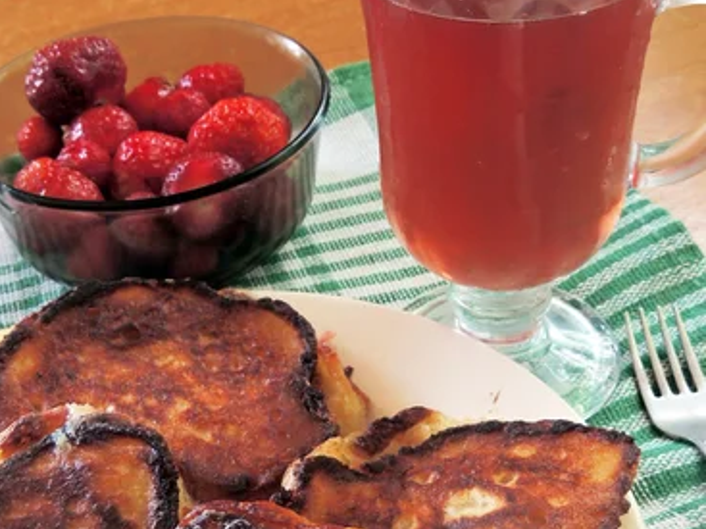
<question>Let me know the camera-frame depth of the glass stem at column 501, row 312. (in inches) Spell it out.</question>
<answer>Nineteen inches</answer>
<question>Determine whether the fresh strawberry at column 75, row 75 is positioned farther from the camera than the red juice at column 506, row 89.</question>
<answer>Yes</answer>
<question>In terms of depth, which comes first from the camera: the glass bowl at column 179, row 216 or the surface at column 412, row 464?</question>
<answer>The surface at column 412, row 464</answer>
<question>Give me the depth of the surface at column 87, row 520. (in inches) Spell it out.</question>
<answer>Sixteen inches</answer>
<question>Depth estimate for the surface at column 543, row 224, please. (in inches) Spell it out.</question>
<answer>Eighteen inches</answer>
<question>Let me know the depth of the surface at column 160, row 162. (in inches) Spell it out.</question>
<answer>Twenty inches</answer>
